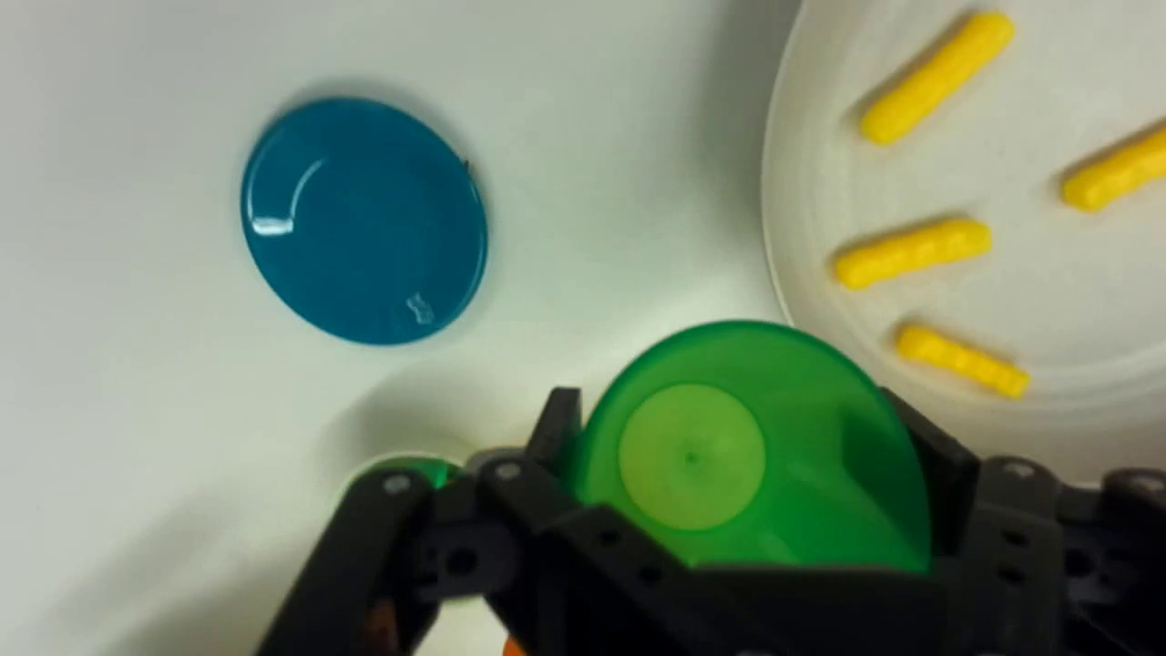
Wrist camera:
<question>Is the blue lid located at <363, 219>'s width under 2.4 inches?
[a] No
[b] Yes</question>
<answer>[a]</answer>
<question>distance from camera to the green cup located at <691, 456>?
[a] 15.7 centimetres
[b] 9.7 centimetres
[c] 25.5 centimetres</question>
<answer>[a]</answer>
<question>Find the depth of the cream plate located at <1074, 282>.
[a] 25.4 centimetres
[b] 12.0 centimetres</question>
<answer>[a]</answer>
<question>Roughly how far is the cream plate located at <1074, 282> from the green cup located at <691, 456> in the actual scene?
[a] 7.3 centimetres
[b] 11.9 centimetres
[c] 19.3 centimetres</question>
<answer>[c]</answer>
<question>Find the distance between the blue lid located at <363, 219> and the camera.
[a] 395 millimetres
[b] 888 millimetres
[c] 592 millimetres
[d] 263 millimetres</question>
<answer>[d]</answer>
